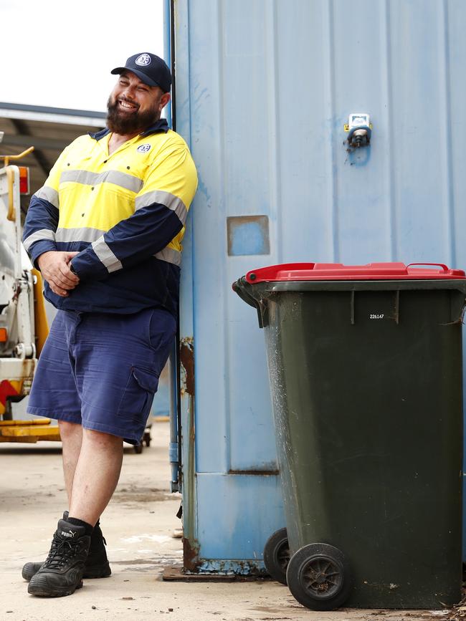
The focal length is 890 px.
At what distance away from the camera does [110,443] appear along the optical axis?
316 centimetres

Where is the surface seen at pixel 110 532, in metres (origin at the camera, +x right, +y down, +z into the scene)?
(-0.66, 1.20, 4.78)

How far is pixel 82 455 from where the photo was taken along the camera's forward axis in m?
3.16

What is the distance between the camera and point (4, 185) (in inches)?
270

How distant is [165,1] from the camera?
3.61 metres

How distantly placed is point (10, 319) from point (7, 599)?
4236mm

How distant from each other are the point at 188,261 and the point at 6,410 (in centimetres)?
372

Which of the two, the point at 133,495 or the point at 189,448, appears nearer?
the point at 189,448

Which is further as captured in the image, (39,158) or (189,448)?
(39,158)

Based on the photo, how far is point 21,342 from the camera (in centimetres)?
689

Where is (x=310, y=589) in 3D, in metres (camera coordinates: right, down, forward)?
(0.24, 0.88, 2.79)

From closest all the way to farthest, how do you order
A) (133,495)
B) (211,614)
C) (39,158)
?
(211,614) < (133,495) < (39,158)

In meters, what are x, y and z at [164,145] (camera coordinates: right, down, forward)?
(-0.26, -0.61, 3.30)

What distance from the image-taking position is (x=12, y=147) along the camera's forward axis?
11930 mm

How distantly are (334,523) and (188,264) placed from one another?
3.95ft

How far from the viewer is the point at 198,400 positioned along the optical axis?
11.3 ft

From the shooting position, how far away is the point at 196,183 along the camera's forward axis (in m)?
3.36

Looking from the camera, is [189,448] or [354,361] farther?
[189,448]

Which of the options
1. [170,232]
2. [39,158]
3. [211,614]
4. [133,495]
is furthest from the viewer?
[39,158]

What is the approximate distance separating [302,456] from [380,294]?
22.8 inches

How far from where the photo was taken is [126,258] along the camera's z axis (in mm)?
3133

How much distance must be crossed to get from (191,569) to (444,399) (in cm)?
125

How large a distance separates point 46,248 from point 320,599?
62.3 inches
